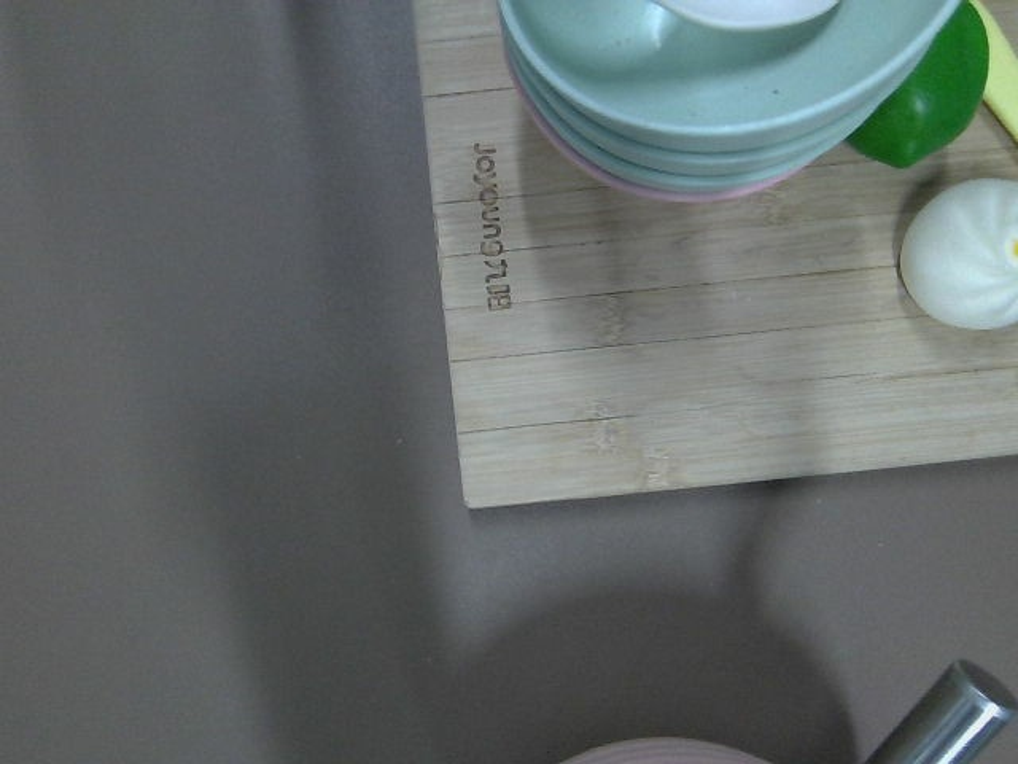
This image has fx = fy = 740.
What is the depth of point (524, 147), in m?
0.311
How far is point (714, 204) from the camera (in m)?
0.312
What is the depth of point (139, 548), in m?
0.334
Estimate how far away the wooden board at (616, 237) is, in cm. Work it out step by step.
Real size ≈ 20.4 cm
Opposite edges: (437, 254), (915, 210)
Size in pixels = √((915 − 437)² + (254 − 210)²) = 480 px
Depth = focal length × real size ÷ size in pixels = 740 × 20.4 ÷ 480 = 31.4 cm
